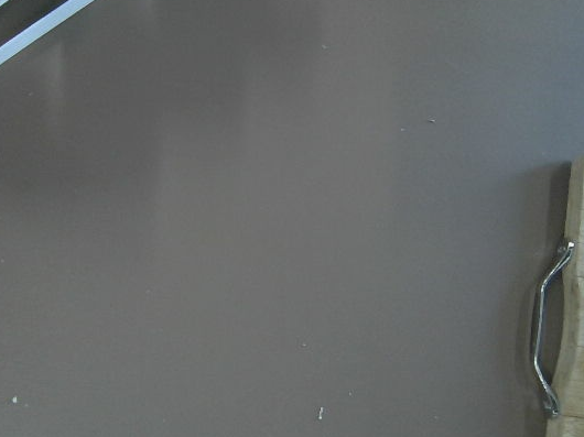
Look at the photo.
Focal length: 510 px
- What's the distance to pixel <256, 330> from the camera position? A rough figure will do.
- about 33 centimetres
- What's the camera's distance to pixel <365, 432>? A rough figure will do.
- about 33 centimetres
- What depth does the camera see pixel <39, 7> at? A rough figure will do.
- about 33 centimetres
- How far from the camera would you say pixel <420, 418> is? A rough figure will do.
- about 34 centimetres
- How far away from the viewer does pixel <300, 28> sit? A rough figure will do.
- about 35 centimetres
